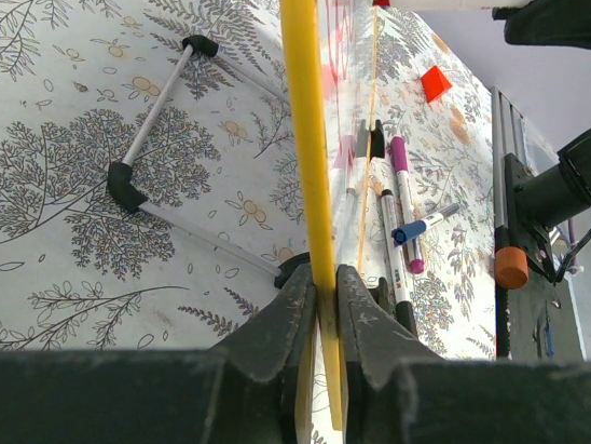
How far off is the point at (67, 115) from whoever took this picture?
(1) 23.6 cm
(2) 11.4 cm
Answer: (1)
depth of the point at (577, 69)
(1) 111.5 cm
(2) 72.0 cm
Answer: (2)
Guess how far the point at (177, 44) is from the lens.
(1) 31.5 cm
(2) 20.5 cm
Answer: (1)
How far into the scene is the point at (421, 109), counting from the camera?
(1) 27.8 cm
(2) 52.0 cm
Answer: (2)
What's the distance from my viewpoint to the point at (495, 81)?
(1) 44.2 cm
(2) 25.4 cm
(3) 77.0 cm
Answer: (3)
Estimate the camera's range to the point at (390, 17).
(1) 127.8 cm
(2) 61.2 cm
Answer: (2)
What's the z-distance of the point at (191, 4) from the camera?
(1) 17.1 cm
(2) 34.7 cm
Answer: (2)
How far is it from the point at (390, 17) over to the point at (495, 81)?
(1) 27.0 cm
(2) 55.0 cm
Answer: (1)
